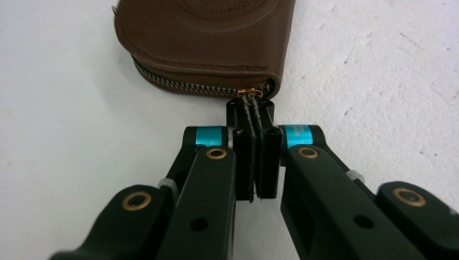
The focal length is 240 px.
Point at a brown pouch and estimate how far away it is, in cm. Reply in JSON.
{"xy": [206, 46], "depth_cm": 9.9}
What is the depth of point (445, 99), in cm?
12.1
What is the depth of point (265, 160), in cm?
8.3
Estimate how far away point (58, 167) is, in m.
0.105
